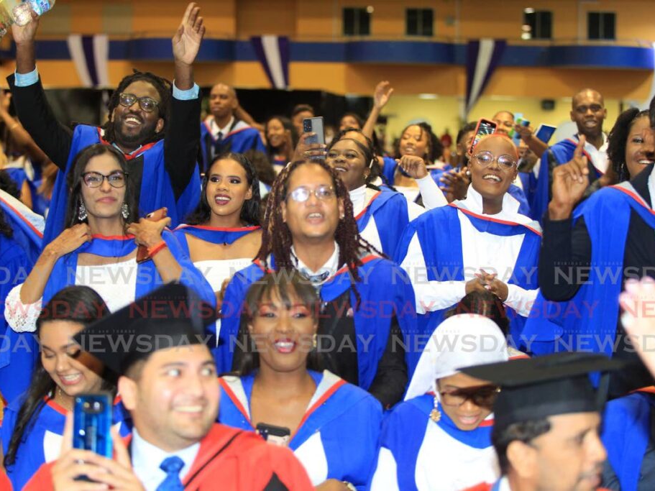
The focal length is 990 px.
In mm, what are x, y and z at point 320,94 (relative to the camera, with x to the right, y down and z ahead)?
(-98, -2065, 13508)

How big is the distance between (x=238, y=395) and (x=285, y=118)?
759cm

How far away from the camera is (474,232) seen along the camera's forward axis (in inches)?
203

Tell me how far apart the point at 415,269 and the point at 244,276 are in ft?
3.83

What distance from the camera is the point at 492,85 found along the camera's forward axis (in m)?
27.3

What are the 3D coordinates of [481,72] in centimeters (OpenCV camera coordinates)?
(412, -464, 2643)

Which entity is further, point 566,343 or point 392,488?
point 566,343

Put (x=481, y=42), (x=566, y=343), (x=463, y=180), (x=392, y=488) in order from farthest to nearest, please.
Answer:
(x=481, y=42) > (x=463, y=180) > (x=566, y=343) > (x=392, y=488)

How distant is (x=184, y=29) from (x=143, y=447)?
287 cm

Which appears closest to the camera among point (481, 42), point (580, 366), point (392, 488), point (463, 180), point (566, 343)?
point (580, 366)

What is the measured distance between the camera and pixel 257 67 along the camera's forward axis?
27.8 m

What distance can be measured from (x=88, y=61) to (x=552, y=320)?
23.8m

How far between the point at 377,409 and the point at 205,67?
25.5 meters

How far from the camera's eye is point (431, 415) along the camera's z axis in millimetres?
3672

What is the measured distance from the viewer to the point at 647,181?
14.1 ft

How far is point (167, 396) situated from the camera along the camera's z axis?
2840 millimetres

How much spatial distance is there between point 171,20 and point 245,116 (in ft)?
60.2

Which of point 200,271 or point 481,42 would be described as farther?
point 481,42

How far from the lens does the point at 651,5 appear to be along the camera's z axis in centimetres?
2715

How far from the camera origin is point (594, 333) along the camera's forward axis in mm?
4237

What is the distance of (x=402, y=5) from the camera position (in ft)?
92.4

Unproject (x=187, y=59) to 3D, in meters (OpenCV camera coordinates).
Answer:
(-0.74, -0.98, 5.21)

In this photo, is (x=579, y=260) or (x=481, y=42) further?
(x=481, y=42)
